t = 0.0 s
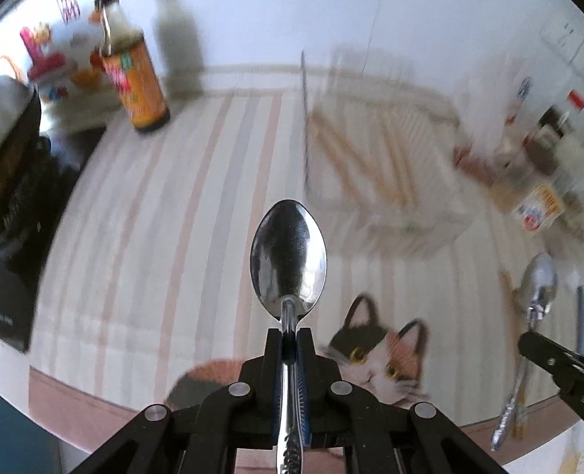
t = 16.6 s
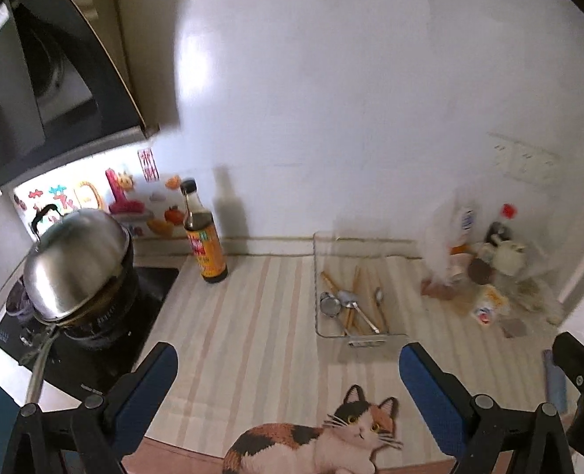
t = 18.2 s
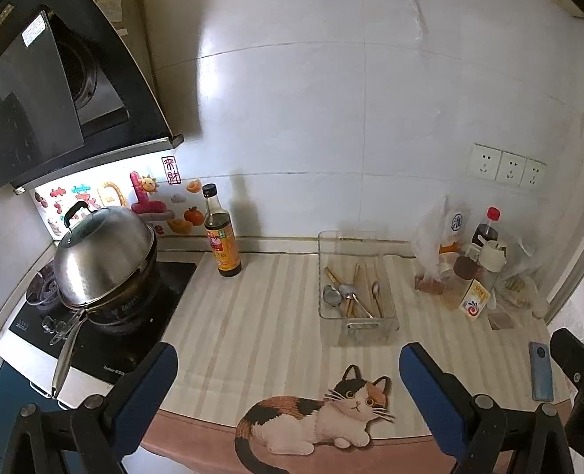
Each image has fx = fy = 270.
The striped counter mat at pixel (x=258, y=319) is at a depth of 575 mm.
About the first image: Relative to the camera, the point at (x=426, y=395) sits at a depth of 224 mm.
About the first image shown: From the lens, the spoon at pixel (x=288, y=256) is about 122 mm away.
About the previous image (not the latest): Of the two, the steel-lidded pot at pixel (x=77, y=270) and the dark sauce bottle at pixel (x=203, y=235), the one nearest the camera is the steel-lidded pot.
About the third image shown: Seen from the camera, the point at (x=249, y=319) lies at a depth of 574 mm.
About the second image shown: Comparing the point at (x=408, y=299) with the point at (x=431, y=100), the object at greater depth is the point at (x=408, y=299).
